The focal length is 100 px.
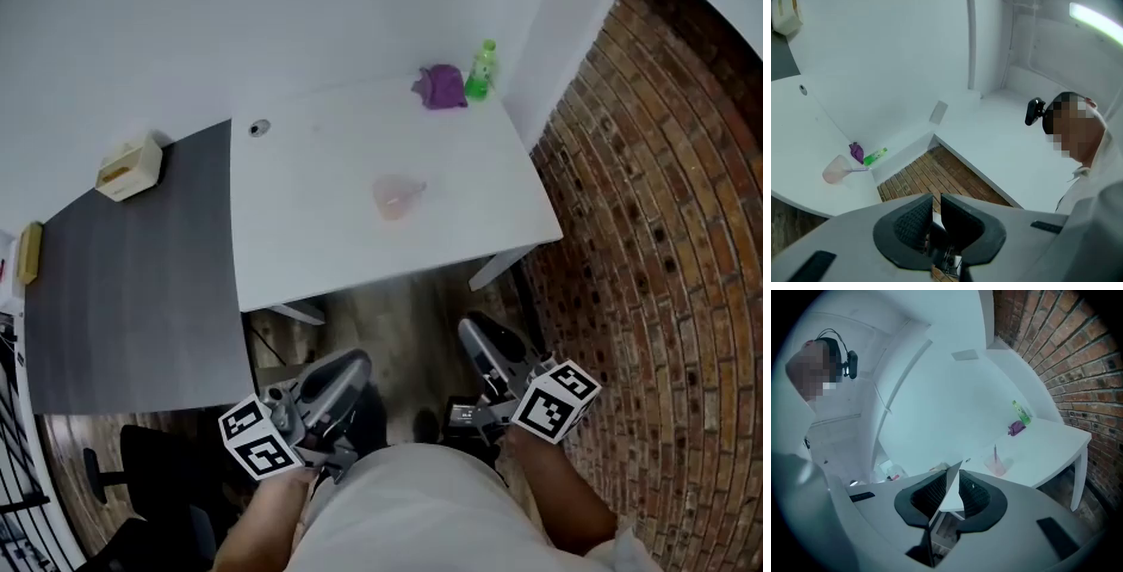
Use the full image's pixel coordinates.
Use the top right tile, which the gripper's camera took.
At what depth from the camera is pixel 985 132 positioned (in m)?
0.925

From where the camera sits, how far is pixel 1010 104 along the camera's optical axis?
1.258 meters

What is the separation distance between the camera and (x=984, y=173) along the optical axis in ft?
2.198

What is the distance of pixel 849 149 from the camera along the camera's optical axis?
1.553 ft

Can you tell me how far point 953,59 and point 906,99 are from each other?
0.554 m

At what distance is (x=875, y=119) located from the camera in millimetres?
605

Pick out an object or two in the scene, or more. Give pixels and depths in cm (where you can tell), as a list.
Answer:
- cup [836,171]
- toothbrush [857,170]: 25.5 cm

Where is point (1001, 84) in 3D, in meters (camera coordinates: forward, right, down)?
(1.524, 0.926, -0.942)

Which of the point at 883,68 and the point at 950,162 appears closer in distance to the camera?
the point at 883,68

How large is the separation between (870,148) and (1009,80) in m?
2.157

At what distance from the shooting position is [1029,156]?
73.2 centimetres

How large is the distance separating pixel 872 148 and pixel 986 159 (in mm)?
896

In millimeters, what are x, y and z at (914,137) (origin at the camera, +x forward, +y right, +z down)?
(843, -280, -33)

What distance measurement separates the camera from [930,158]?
3.013 ft

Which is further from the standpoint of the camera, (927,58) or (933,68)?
(933,68)

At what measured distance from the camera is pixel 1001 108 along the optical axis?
3.923 ft

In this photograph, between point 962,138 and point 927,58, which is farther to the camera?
point 962,138

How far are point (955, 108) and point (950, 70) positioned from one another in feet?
1.144
